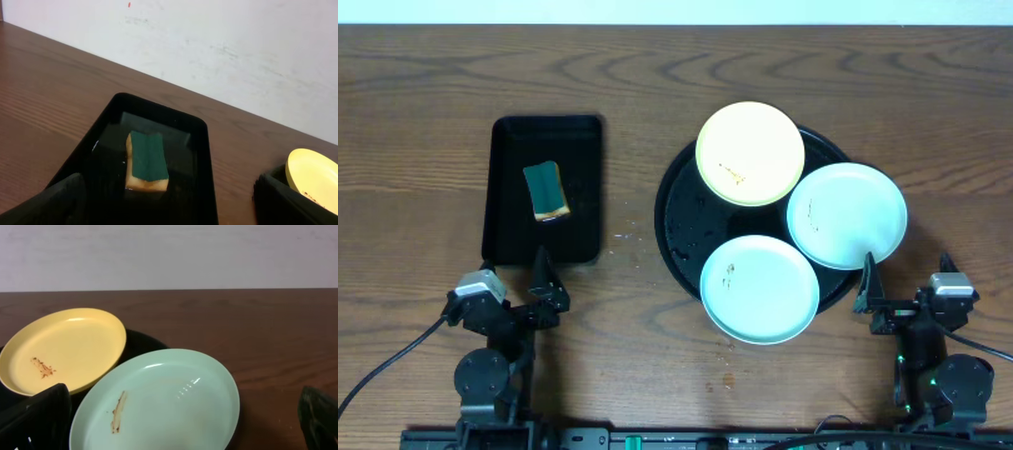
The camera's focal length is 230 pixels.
Q1. Along the line the hand is pointing, how far ahead of the fingertips does the yellow plate @ 61,349 lie? Tell me briefly.
A1. I'd say 26.2 cm.

Q2. Tell me whether the yellow plate @ 61,349 is left or right of the end effector. Tell me briefly.
A2. Left.

